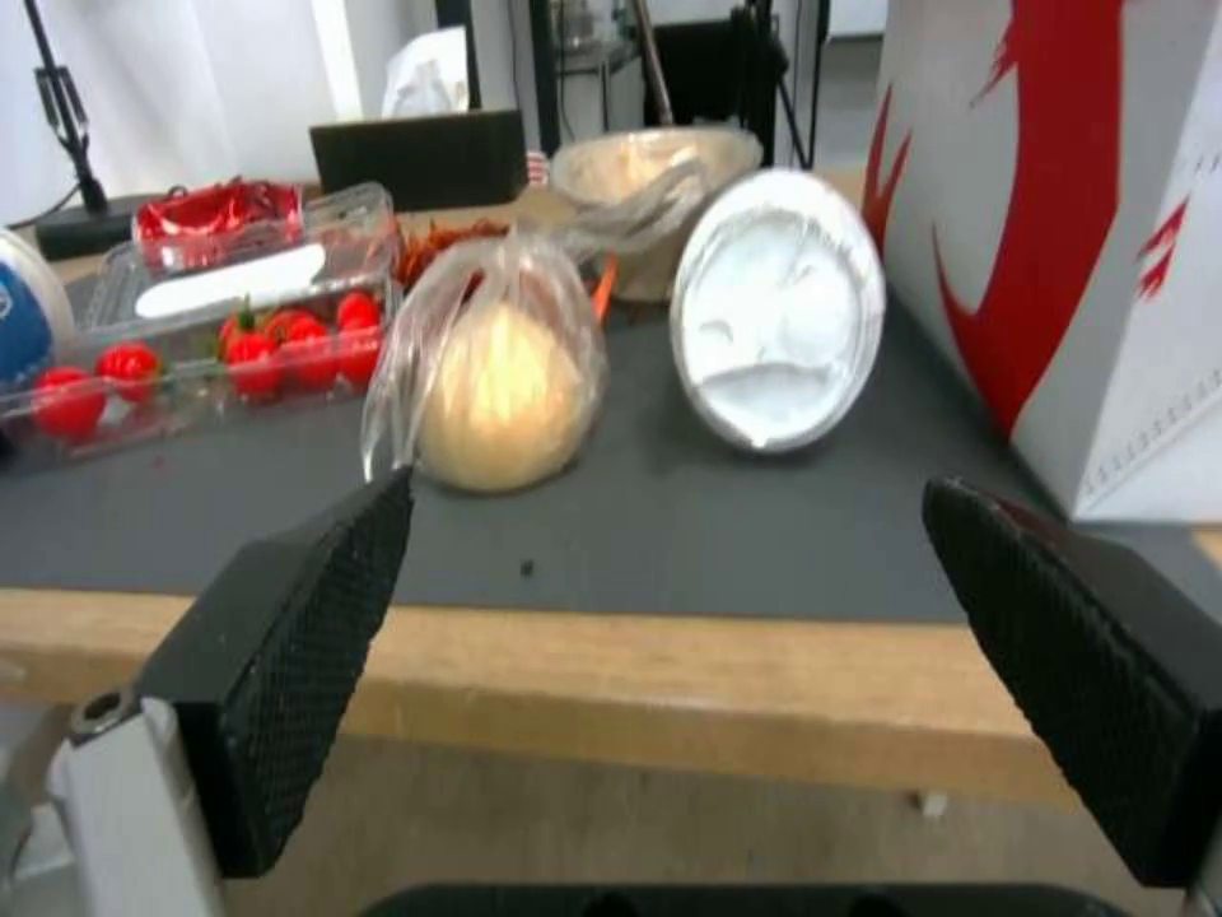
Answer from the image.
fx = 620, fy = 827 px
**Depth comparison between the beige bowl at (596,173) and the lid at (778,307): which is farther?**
the beige bowl

